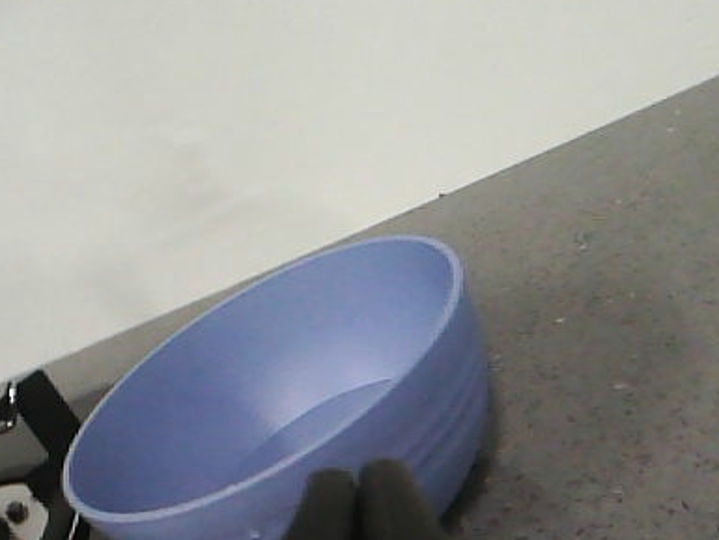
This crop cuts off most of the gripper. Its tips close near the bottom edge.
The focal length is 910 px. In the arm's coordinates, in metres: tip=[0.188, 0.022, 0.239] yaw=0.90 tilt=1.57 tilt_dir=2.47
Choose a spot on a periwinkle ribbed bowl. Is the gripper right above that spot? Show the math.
Periwinkle ribbed bowl: at (288, 415)
Spot straight below the gripper: below the image
Error right in the image ≈ -0.076 m
Error up in the image ≈ 0.231 m
Image right, in the arm's axes = (cos(yaw), sin(yaw)) = (cos(0.90), sin(0.90)) = (0.622, 0.783)
Image up, in the arm's axes = (-sin(yaw), cos(yaw)) = (-0.783, 0.622)
Move = error right × image right + error up × image up = -0.076 × (0.622, 0.783) + 0.231 × (-0.783, 0.622) = (-0.228, 0.084) m
Goal = tip + move = (0.188, 0.022) + (-0.228, 0.084) = (-0.040, 0.106) m
Distance to move = √((-0.228)² + 0.084²) = 0.243 m
Lined up (within 0.02 m)? 0.243 ≥ 0.02, so no
